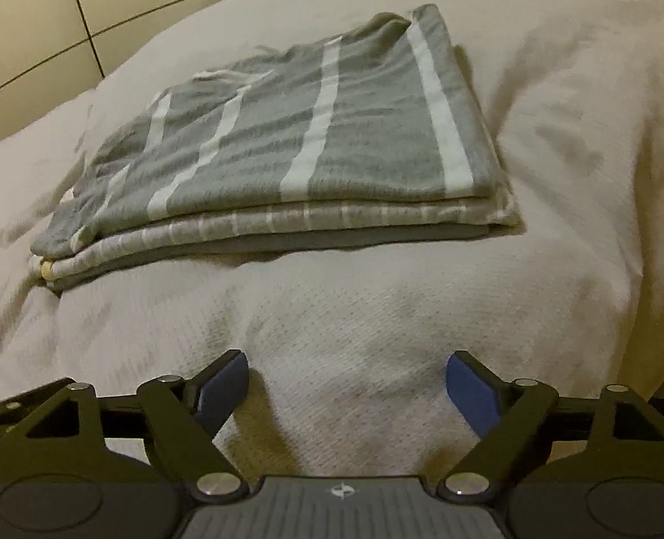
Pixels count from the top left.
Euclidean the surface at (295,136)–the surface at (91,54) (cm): 214.1
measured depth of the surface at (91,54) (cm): 169.5
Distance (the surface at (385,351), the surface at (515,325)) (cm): 5.8
